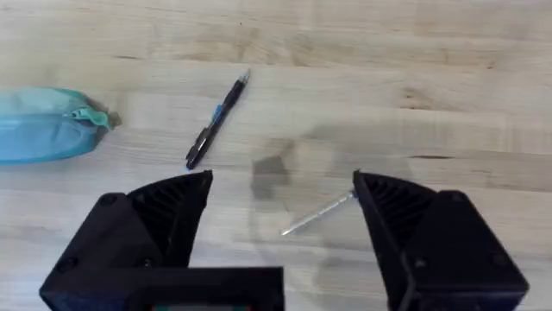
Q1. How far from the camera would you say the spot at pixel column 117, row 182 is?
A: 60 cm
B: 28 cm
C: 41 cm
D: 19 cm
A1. C

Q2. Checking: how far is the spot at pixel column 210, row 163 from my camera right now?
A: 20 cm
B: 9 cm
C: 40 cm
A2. C

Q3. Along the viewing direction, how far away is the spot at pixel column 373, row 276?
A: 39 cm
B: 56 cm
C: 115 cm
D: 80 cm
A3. A

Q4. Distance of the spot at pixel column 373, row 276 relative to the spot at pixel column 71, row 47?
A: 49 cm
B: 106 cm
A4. A

